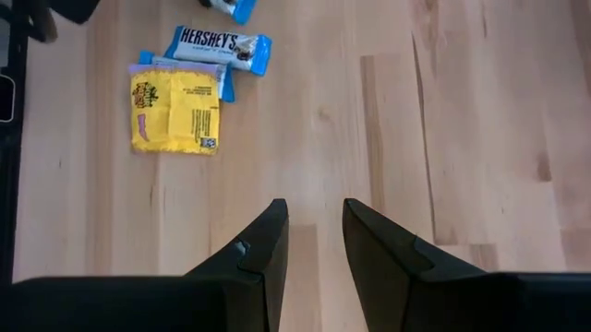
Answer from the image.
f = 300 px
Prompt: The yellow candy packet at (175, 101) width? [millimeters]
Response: 76 millimeters.

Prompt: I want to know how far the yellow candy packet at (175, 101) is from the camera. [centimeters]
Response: 25.1 centimeters.

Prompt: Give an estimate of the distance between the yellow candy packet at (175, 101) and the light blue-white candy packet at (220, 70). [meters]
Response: 0.045 meters.

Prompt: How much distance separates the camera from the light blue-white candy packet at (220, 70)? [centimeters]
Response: 25.0 centimeters.

